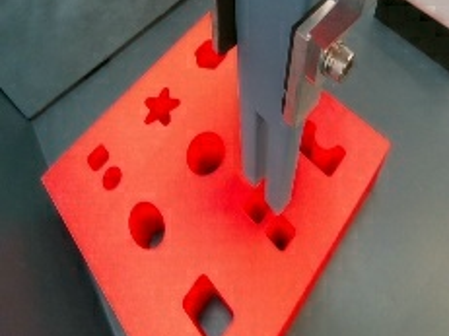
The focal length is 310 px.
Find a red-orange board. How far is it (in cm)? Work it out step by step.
Pixel: (156, 201)
Edge pixels: (84, 136), (311, 281)
Span in the image = √((311 - 84)² + (281 - 136)²) = 269 px
Real span ≈ 23.7 cm
Depth = focal length × real span / span in the image = 310 × 23.7 / 269 = 27.3 cm
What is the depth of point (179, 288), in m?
0.23
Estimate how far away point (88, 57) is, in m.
0.41
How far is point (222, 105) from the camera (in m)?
0.30
